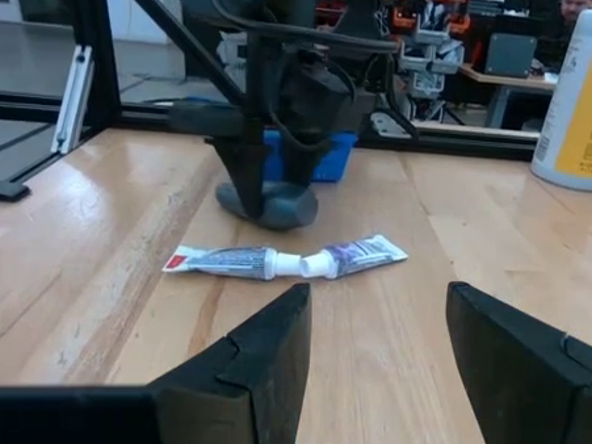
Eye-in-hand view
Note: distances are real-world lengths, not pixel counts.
**How far from the point at <425, 92> is the point at <76, 217>?**
Looks like 1804 mm.

**If you stretched a string from the point at <305, 405> straight to the point at <264, 356>, how long would it be?**
That's roughly 185 mm.

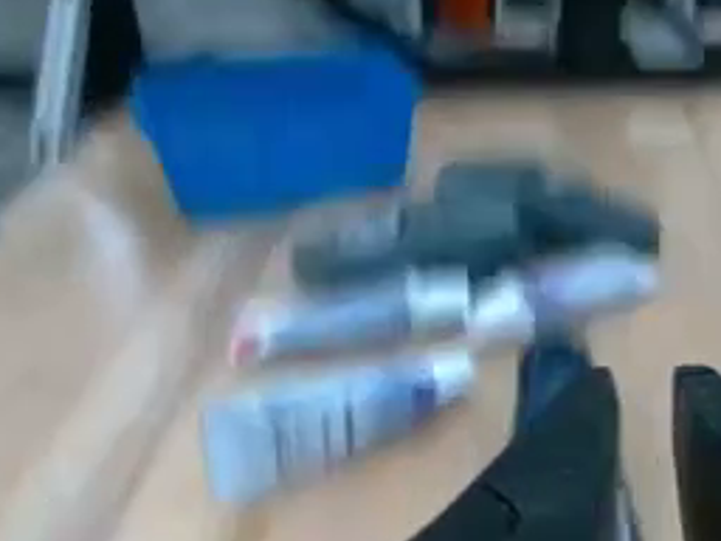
**How far from the point at <153, 246> is the point at <511, 486>?**
Looks like 458 mm.

**If you stretched a string from the point at <139, 288> straight to the point at <176, 426>, how long would it be?**
That's roughly 121 mm.

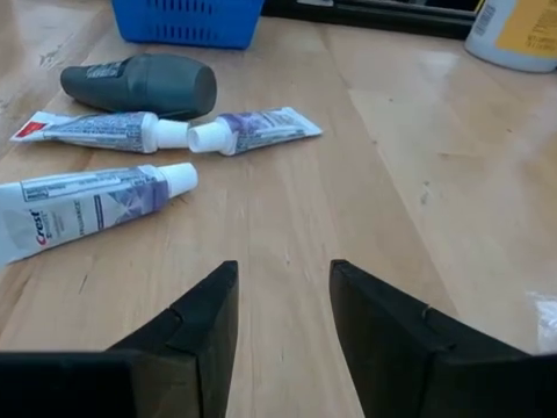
**How far from the point at <353, 390> is the point at <392, 304>?**
Looks like 80 mm.

**If you stretched a string from the point at <317, 322> straight to the point at <323, 101>, how long would it be?**
That's roughly 220 mm.

